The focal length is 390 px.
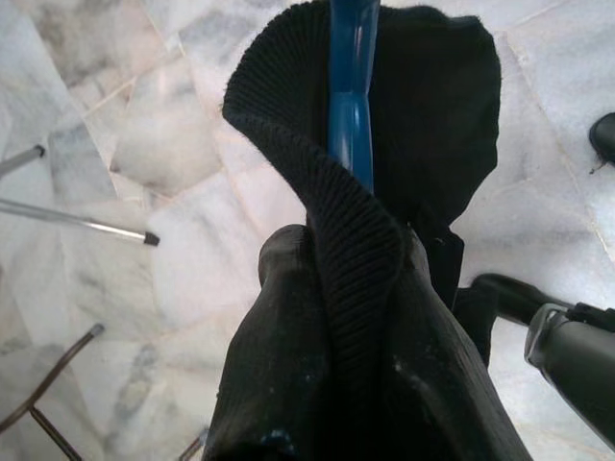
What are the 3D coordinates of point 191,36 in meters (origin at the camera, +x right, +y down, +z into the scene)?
(-0.230, -0.390, 0.752)

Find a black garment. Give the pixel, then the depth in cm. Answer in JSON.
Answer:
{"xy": [384, 318], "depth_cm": 5.8}

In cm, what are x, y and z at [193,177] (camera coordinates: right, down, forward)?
(-23.4, -11.7, 78.5)

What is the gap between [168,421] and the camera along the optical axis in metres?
0.890

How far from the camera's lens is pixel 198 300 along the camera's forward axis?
2.693 ft

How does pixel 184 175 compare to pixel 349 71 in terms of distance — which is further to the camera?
pixel 184 175

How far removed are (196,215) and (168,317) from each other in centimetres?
24.4

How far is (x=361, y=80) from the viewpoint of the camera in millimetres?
91

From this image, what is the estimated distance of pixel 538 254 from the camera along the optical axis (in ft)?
1.913

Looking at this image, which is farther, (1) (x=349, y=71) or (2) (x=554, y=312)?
(2) (x=554, y=312)

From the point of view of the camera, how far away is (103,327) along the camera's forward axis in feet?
2.999

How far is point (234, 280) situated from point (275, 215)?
0.534ft

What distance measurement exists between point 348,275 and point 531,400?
2.267 feet

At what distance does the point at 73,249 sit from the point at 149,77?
44.5 cm

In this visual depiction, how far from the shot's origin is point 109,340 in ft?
3.000

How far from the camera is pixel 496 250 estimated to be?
60.3cm

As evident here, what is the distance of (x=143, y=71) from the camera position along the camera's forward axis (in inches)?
31.43

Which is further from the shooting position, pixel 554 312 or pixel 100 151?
pixel 100 151
